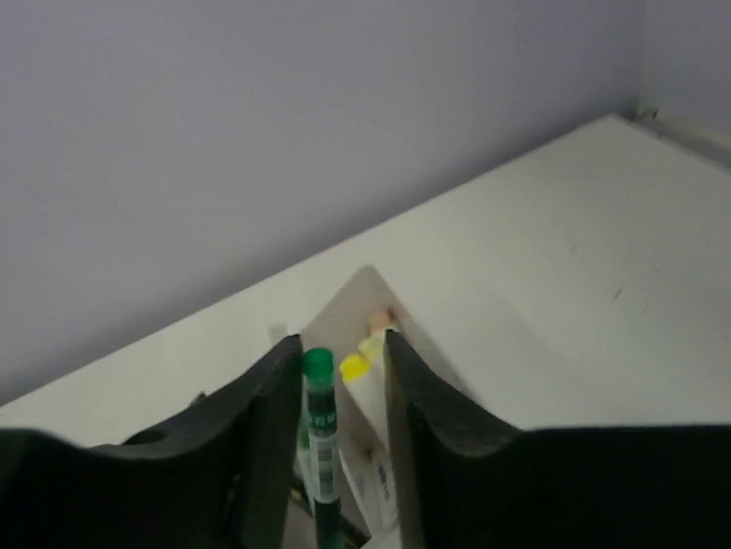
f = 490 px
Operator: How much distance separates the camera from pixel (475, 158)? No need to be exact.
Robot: The camera is separated from pixel (475, 158) by 46 centimetres.
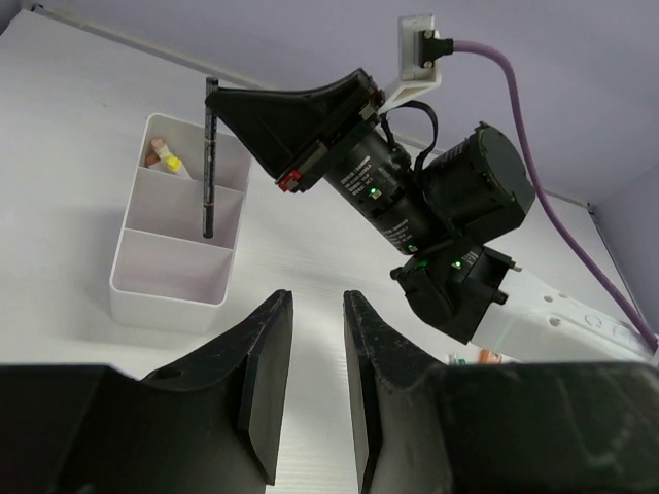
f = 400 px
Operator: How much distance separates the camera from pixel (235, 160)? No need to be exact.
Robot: The camera is separated from pixel (235, 160) by 40 centimetres.
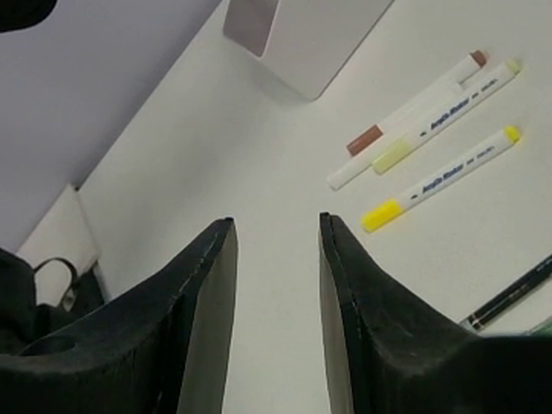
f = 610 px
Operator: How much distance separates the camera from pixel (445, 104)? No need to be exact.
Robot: The camera is separated from pixel (445, 104) by 42 centimetres.
